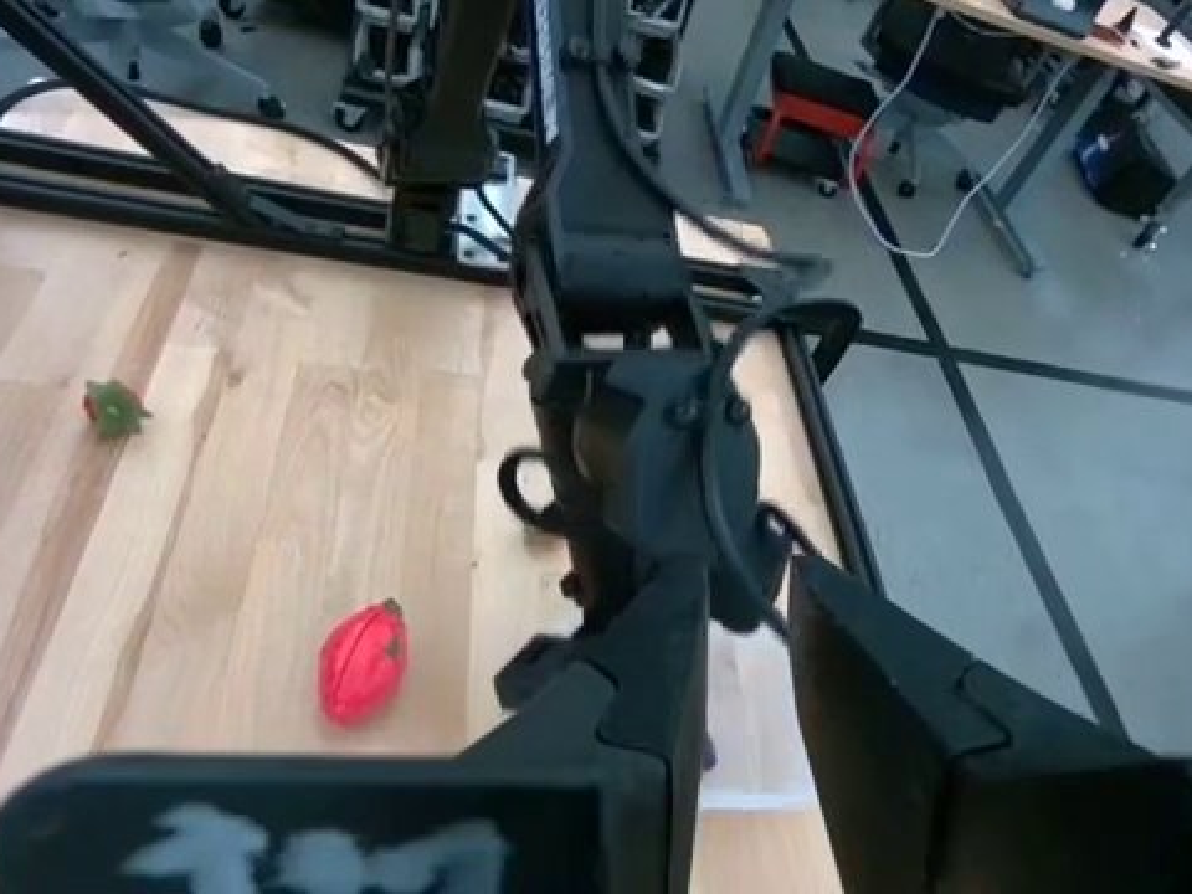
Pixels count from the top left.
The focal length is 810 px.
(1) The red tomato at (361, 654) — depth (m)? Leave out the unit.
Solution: 0.46
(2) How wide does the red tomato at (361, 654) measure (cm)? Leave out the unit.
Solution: 5
